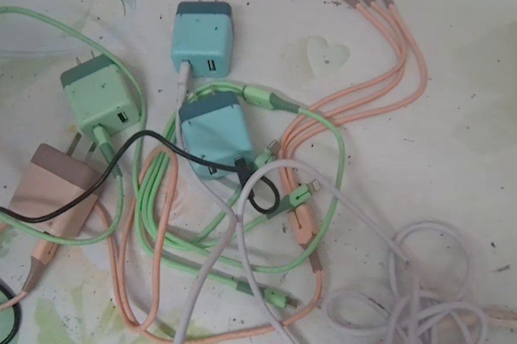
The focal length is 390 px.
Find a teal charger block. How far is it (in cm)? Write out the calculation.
Position in the image: (214, 125)
Endpoints: (204, 97), (224, 164)
Span in pixels = sqrt((224 - 204)^2 + (164 - 97)^2) = 70 px
Actual span ≈ 4.7 cm
Depth = focal length * actual span / span in pixels = 390 * 4.7 / 70 = 26.2 cm
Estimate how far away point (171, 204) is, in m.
0.263
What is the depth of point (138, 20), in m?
0.320
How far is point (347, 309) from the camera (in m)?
0.237
